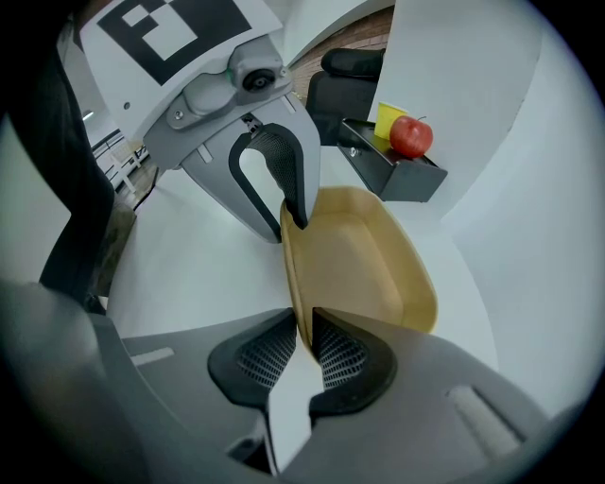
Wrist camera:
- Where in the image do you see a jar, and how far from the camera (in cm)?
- I can't find the jar in this picture.
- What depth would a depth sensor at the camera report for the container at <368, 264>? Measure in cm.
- 15.7 cm.
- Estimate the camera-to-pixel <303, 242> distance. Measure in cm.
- 17.1 cm.
